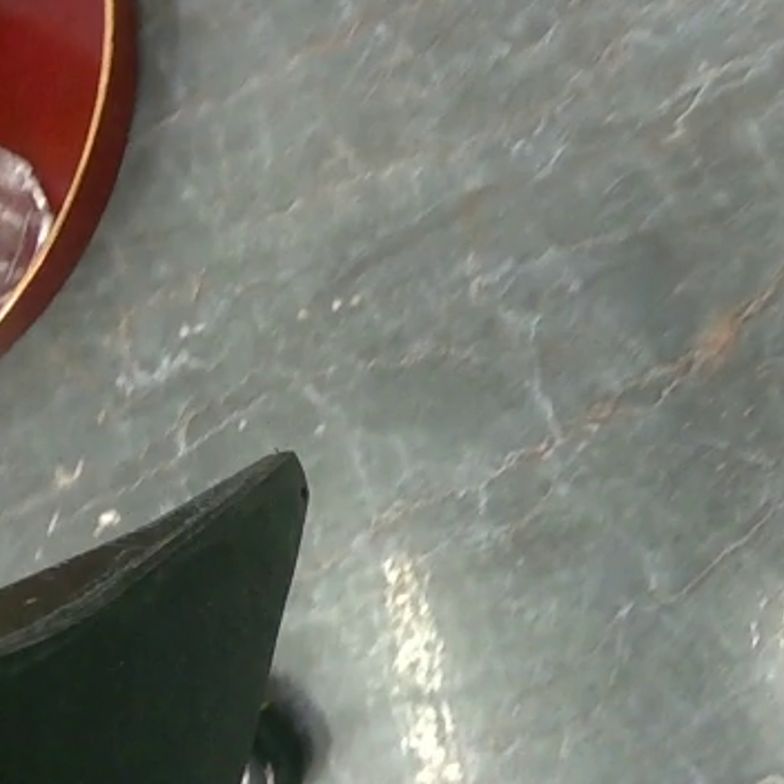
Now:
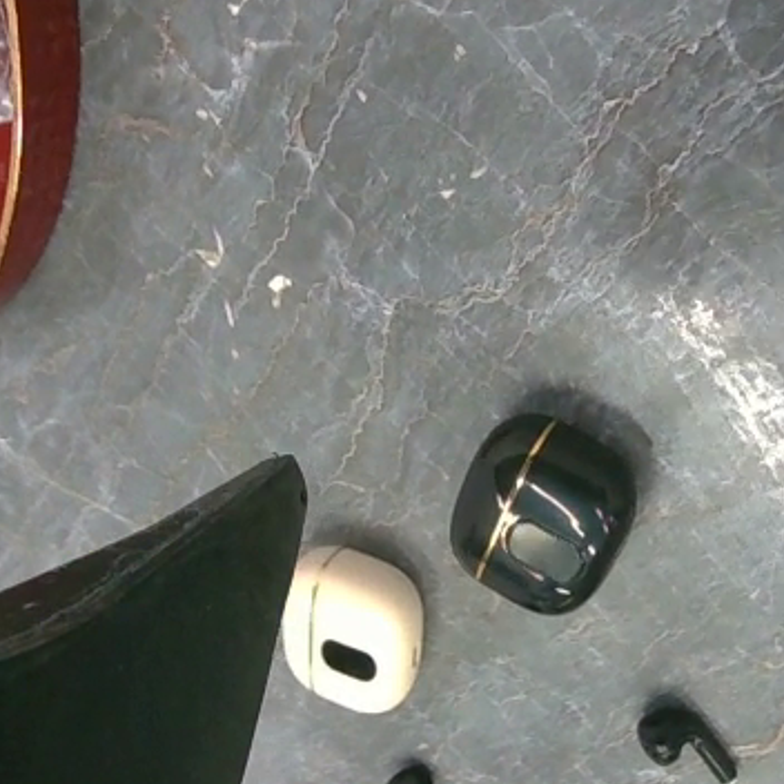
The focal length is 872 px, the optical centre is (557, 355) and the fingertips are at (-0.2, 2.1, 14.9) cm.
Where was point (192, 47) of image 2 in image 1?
[140, 337]
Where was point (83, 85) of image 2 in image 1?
[40, 319]
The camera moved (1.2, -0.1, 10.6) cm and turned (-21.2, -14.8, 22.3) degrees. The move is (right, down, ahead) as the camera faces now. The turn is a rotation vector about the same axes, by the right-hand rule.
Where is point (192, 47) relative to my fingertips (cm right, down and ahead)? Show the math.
Match in image 1: (140, 337)
Lens distortion: small
With the camera's turn undone = (140, 337) rotated by (21.2, 14.8, -22.3) degrees = (338, 136)
Parallax in x = 338 - 192 = 146 px
Pixels from centre = 338 - 557 = -219 px
Depth = (focal length * move right - pixels from centre * move ahead) / parallax = (872 * 1.2 - (-219) * 10.6) / 146 = (1046.4 - (-2321.4)) / 146 = 3367.8 / 146 = 23.1 cm
Right of the camera = (x - centre x) * depth / focal length = (192 - 557) * 23.1 / 872 = -9.7 cm
Down from the camera = (y - centre y) * depth / focal length = (47 - 355) * 23.1 / 872 = -8.2 cm
From the fingertips = (right, down, depth) - fingertips = (-9.7, -8.2, 23.1) - (-0.2, 2.1, 14.9) = (-9.5, -10.3, 8.2) cm
Would closing now pinch that exact spot? no
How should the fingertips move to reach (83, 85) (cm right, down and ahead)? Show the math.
Match in image 1: (40, 319)
Lens distortion: small
With the camera's turn undone = (40, 319) rotated by (21.2, 14.8, -22.3) degrees = (254, 158)
Parallax in x = 254 - 83 = 171 px
Pixels from centre = 254 - 557 = -303 px
Depth = (focal length * move right - pixels from centre * move ahead) / parallax = (872 * 1.2 - (-303) * 10.6) / 171 = (1046.4 - (-3211.8)) / 171 = 4258.2 / 171 = 24.9 cm
Right of the camera ≈ -13.7 cm
Down from the camera ≈ -7.8 cm
From the fingertips = (right, down, depth) - fingertips = (-13.7, -7.8, 24.9) - (-0.2, 2.1, 14.9) = (-13.5, -9.9, 10.0) cm
Would closing now pinch that exact spot? no
